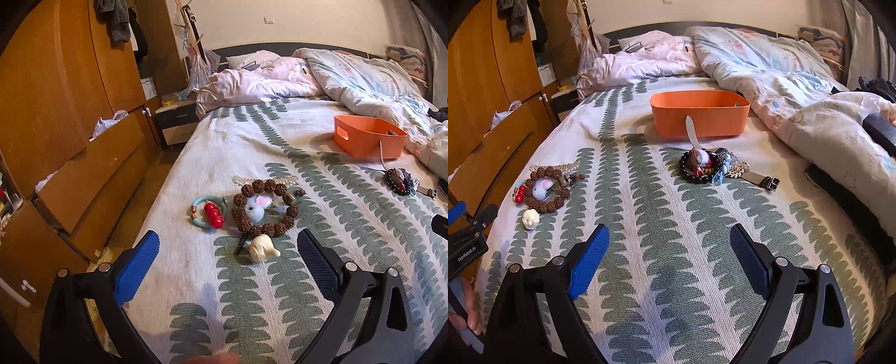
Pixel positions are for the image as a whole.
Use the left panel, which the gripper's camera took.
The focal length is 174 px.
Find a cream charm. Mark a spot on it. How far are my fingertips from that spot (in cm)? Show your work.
Where the fingertips would meet: pixel (224, 227), depth ≈ 13.1 cm
Cream charm: pixel (263, 249), depth ≈ 18.4 cm
Forward = object depth - fingertip depth = 18.4 - 13.1 = 5.3 cm
Right of the fingertips ≈ 4.4 cm
Down from the fingertips ≈ 4.2 cm
Total distance = √(forward² + right² + down²) = √(5.3² + 4.4² + 4.2²) = 8.1 cm
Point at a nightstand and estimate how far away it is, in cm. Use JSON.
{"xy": [178, 125], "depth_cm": 145.9}
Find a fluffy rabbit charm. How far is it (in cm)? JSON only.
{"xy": [256, 208], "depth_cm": 23.5}
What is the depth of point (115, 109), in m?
0.985
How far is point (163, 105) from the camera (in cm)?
146.0
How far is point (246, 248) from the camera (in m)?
0.219
